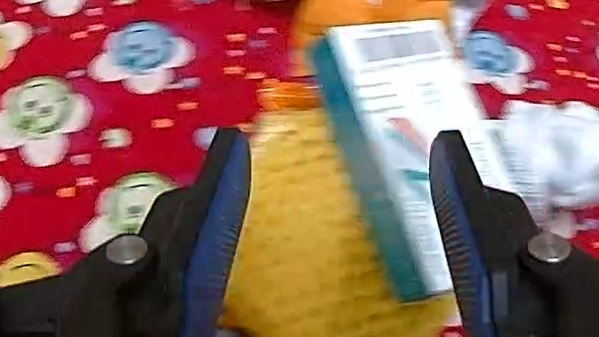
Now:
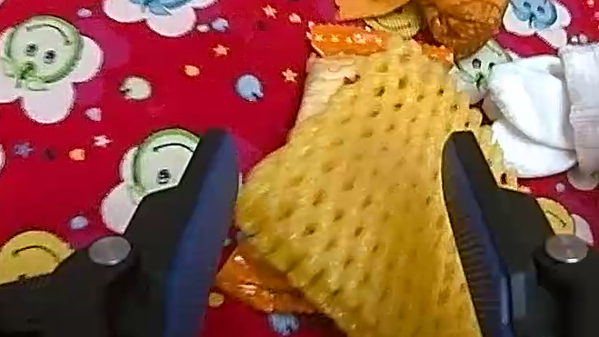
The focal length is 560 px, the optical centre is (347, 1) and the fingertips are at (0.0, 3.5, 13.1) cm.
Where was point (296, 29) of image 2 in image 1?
[252, 86]
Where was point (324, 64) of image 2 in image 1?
[270, 118]
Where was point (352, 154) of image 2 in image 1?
[293, 199]
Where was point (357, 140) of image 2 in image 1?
[299, 186]
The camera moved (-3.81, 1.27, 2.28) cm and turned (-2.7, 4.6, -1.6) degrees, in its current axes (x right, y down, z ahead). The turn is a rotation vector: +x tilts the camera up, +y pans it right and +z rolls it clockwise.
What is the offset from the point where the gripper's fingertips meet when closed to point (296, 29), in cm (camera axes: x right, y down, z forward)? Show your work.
Same point in image 1: (252, 86)
Lens distortion: small
Without the rotation = (252, 86) rotated by (2.7, -4.6, 1.6) degrees = (204, 57)
Parallax in x = 204 - 296 = -92 px
Pixels from centre = 204 - 347 = -143 px
Depth = (focal length * move right - pixels from centre * move ahead) / parallax = (560 * (-3.81) - (-143) * 2.28) / (-92) = (-2133.6 - (-326.04)) / (-92) = -1807.56 / (-92) = 19.6 cm
Right of the camera = (x - centre x) * depth / focal length = (296 - 347) * 19.6 / 560 = -1.8 cm
Down from the camera = (y - centre y) * depth / focal length = (29 - 1) * 19.6 / 560 = 1.0 cm
Offset = (right, down, depth) - fingertips = (-1.8, 1.0, 19.6) - (0.0, 3.5, 13.1) = (-1.8, -2.5, 6.5) cm
Between the fingers? no
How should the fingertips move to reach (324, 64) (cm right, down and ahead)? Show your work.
Same point in image 1: (270, 118)
Lens distortion: small
Without the rotation = (270, 118) rotated by (2.7, -4.6, 1.6) degrees = (222, 89)
Parallax in x = 222 - 324 = -102 px
Pixels from centre = 222 - 347 = -125 px
Depth = (focal length * move right - pixels from centre * move ahead) / parallax = (560 * (-3.81) - (-125) * 2.28) / (-102) = (-2133.6 - (-285)) / (-102) = -1848.6 / (-102) = 18.1 cm
Right of the camera = (x - centre x) * depth / focal length = (324 - 347) * 18.1 / 560 = -0.7 cm
Down from the camera = (y - centre y) * depth / focal length = (64 - 1) * 18.1 / 560 = 2.0 cm
Offset = (right, down, depth) - fingertips = (-0.7, 2.0, 18.1) - (0.0, 3.5, 13.1) = (-0.7, -1.5, 5.0) cm
Between the fingers? no
